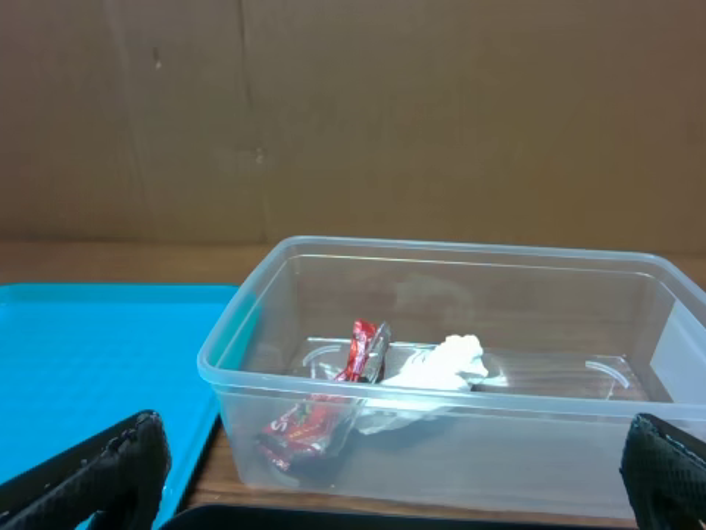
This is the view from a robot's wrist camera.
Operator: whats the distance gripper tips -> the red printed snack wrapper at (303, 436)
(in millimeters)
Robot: The fingertips are 194 mm from the red printed snack wrapper at (303, 436).
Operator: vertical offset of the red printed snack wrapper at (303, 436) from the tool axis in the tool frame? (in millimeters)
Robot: For the arm to point straight at the red printed snack wrapper at (303, 436), its up/down shift in the gripper's frame is 131 mm down.
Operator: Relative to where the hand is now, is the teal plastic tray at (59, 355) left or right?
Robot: My answer: left.
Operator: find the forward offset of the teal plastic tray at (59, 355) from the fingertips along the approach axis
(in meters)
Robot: Roughly 0.270 m.
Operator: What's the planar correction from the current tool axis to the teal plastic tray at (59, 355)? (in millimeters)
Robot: Aligning the claw with the teal plastic tray at (59, 355) in the end effector's frame takes 294 mm left and 175 mm down.
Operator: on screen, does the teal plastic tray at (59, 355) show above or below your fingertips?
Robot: In the photo, the teal plastic tray at (59, 355) is above the fingertips.
